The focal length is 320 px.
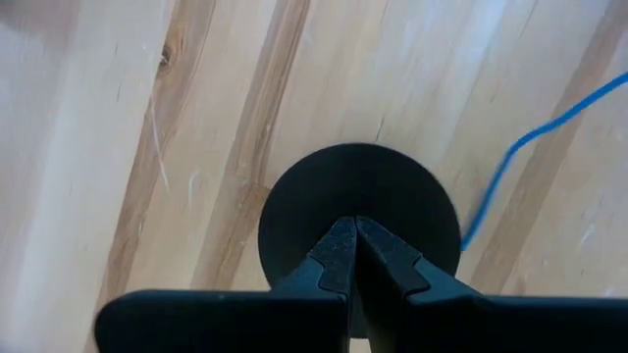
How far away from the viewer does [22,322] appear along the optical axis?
0.507 feet

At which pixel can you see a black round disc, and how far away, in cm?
[358, 191], 12.8 cm

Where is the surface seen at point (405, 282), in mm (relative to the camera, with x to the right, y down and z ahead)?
(17, 20, 62)

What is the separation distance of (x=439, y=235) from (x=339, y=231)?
57mm

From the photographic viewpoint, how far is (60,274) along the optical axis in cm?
15.0

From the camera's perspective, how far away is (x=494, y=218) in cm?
13.0

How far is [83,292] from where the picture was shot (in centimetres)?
15.0

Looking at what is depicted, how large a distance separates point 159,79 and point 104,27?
34mm

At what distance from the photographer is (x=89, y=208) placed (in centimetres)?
14.6

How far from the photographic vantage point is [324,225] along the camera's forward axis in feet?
0.431

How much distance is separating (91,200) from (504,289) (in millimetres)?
187

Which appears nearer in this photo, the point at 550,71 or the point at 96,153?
the point at 550,71

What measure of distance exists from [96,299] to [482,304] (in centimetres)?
17.5

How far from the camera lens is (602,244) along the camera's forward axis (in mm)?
127

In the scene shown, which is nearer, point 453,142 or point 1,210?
point 453,142

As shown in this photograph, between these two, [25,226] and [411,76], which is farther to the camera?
[25,226]

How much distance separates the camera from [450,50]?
0.126 meters

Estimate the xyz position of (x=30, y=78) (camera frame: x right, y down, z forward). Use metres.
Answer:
(-0.131, -0.046, 0.144)
